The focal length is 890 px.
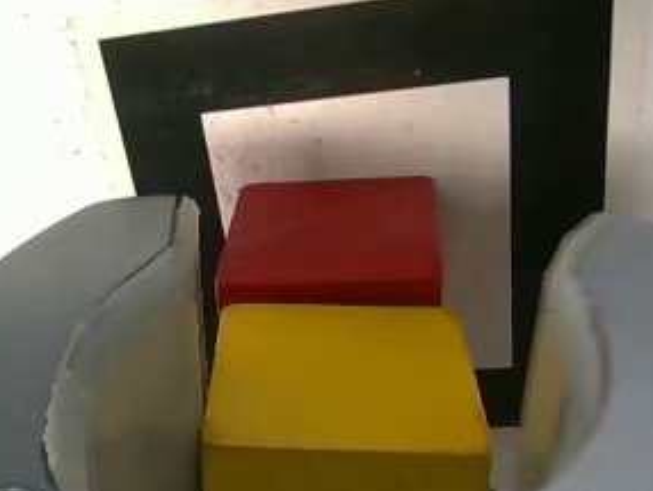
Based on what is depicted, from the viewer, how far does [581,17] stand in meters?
0.17

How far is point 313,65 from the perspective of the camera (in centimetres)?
18.0

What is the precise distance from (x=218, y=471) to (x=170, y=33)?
0.09 meters

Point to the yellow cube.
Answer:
[343, 428]

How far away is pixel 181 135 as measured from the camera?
0.19 metres

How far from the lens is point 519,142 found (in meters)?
0.19

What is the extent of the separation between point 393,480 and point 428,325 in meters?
0.03

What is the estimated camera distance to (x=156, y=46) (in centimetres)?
17.9

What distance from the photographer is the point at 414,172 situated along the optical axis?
7.50 inches

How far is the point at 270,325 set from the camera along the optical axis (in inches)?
5.79

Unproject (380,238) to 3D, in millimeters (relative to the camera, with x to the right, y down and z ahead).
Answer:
(9, -1, 169)

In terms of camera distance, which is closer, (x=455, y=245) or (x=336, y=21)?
(x=336, y=21)

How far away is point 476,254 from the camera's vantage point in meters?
0.20

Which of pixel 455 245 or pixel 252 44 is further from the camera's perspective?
pixel 455 245

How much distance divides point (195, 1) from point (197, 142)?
30 mm

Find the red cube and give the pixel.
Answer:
(329, 240)

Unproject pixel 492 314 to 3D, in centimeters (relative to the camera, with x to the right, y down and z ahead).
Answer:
(3.6, 1.6, 20.7)

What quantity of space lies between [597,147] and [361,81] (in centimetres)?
4.8
